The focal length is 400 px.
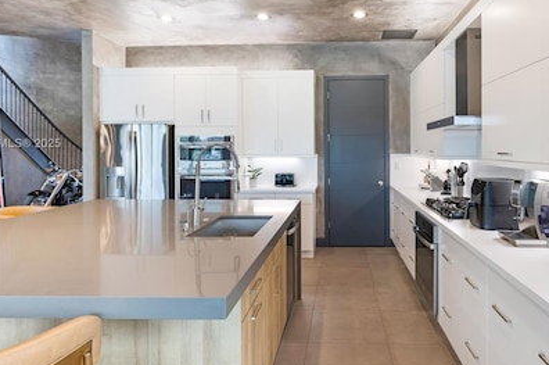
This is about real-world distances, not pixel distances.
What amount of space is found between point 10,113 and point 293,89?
19.5 ft

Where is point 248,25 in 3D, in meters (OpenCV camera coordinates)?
(-0.30, -1.93, 4.85)

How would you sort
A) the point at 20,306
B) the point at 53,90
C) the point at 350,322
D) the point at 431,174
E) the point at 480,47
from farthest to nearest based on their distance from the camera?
the point at 53,90
the point at 431,174
the point at 350,322
the point at 480,47
the point at 20,306

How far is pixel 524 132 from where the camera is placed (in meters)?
1.97

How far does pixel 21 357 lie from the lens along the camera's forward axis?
1.05 m

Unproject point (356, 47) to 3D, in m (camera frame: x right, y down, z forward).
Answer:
(1.20, -1.94, 5.51)

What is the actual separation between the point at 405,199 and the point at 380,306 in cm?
121

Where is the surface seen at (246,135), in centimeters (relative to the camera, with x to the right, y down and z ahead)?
(-35, -65, 547)

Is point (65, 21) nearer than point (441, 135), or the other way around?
point (441, 135)

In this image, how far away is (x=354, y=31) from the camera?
4.89 metres

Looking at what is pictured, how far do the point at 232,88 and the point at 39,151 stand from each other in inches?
181

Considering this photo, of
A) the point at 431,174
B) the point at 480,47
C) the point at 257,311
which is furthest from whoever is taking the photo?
the point at 431,174

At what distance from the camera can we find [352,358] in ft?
9.21

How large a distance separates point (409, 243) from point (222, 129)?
8.91 feet

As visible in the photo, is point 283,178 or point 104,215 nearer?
point 104,215

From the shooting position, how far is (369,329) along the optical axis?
3.21 metres

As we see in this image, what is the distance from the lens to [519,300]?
5.16ft

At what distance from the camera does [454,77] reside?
134 inches

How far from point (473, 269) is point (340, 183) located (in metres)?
3.63

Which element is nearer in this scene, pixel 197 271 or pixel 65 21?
pixel 197 271

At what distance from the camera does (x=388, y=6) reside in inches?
157

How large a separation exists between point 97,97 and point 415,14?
13.5ft

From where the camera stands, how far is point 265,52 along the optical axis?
5.71 metres
